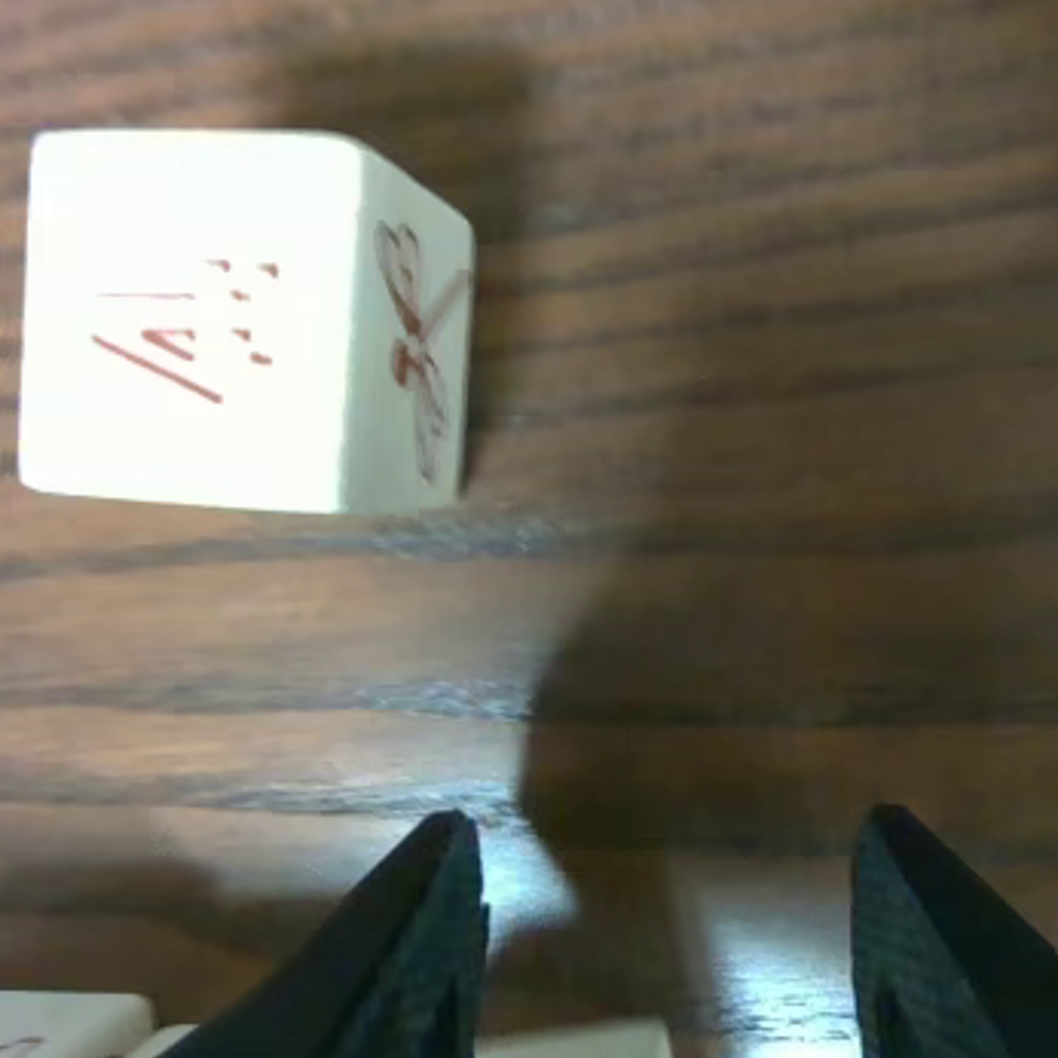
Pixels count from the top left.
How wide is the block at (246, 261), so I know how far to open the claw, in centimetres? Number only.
4.0

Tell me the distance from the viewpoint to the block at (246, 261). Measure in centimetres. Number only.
8.1

